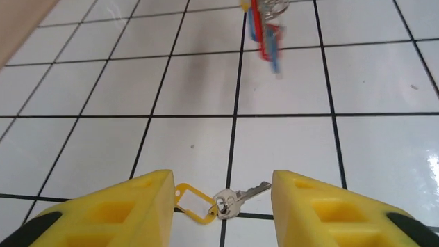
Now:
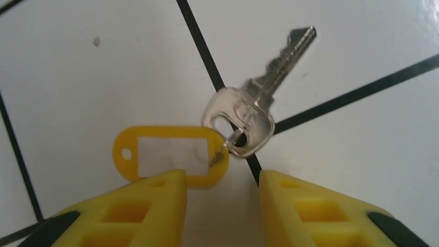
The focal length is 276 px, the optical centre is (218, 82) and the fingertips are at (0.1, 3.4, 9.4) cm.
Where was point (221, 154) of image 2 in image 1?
[213, 213]
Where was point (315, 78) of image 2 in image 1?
[263, 203]
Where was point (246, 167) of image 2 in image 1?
[220, 224]
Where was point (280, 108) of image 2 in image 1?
[245, 207]
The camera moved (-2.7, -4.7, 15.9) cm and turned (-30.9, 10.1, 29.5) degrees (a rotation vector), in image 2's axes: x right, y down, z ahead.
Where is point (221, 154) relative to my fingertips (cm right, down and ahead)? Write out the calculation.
In image 1: (213, 213)
Lens distortion: small
Without the rotation = (213, 213) rotated by (30.9, -10.1, -29.5) degrees = (191, 60)
Disparity in y = 60 - 154 = -94 px
Pixels from centre = 60 - 82 = -22 px
Depth = (focal length × move down - pixels from centre × move ahead) / disparity = (276 × (-4.7) - (-22) × 15.9) / (-94) = (-1297.2 - (-349.8)) / (-94) = -947.4 / (-94) = 10.1 cm
Right of the camera = (x - centre x) × depth / focal length = (221 - 218) × 10.1 / 276 = 0.1 cm
Down from the camera = (y - centre y) × depth / focal length = (154 - 82) × 10.1 / 276 = 2.6 cm
Offset = (right, down, depth) - fingertips = (0.1, 2.6, 10.1) - (0.1, 3.4, 9.4) = (0.0, -0.8, 0.7) cm
Between the fingers? maybe
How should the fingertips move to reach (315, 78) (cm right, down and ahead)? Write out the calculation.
In image 1: (263, 203)
Lens distortion: small
Without the rotation = (263, 203) rotated by (30.9, -10.1, -29.5) degrees = (226, 30)
Disparity in x = 226 - 315 = -89 px
Pixels from centre = 226 - 218 = 8 px
Depth = (focal length × move right - pixels from centre × move ahead) / disparity = (276 × (-2.7) - 8 × 15.9) / (-89) = (-745.2 - 127.2) / (-89) = -872.4 / (-89) = 9.8 cm
Right of the camera = (x - centre x) × depth / focal length = (315 - 218) × 9.8 / 276 = 3.4 cm
Down from the camera = (y - centre y) × depth / focal length = (78 - 82) × 9.8 / 276 = -0.1 cm
Offset = (right, down, depth) - fingertips = (3.4, -0.1, 9.8) - (0.1, 3.4, 9.4) = (3.3, -3.5, 0.4) cm
Between the fingers? no
